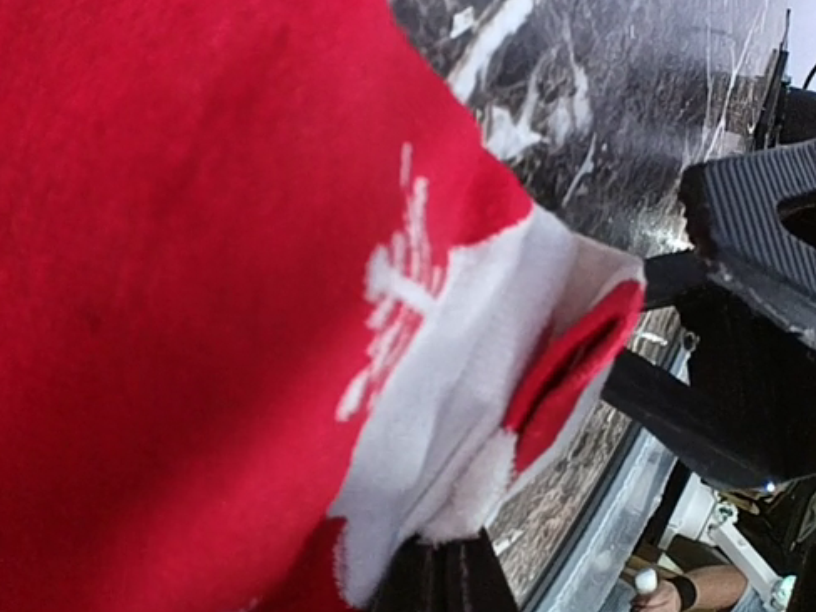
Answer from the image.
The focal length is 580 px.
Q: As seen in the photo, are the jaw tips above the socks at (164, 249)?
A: no
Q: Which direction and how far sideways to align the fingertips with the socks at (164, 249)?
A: 0.9 in to the left
